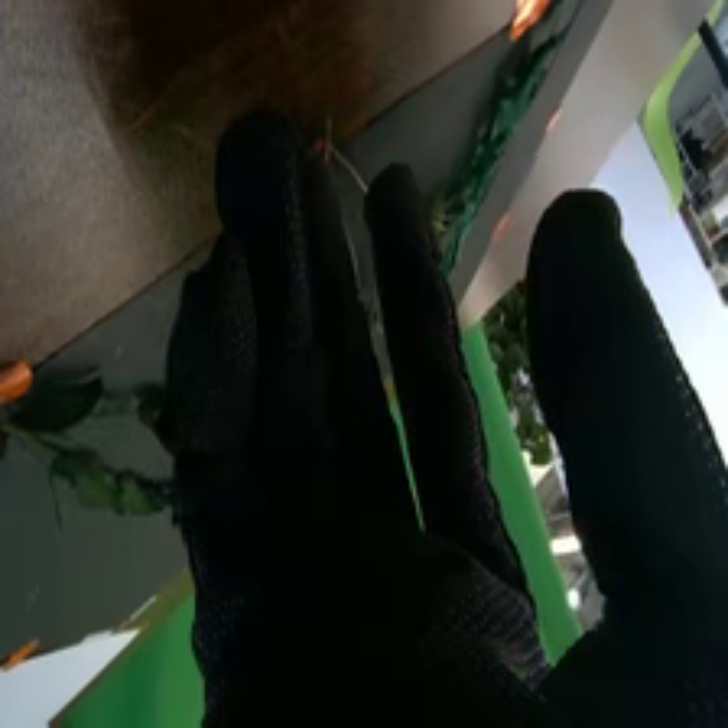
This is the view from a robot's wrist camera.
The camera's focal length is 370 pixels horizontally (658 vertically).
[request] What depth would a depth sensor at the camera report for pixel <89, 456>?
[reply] Its depth is about 16.0 cm.
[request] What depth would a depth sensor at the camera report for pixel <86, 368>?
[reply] Its depth is about 12.9 cm.
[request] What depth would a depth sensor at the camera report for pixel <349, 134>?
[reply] Its depth is about 14.9 cm.
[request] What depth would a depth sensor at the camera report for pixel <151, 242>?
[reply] Its depth is about 11.6 cm.
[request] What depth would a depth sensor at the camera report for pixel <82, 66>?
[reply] Its depth is about 7.9 cm.
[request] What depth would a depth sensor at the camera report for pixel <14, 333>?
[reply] Its depth is about 10.5 cm.
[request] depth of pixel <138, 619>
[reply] It's 39.7 cm away.
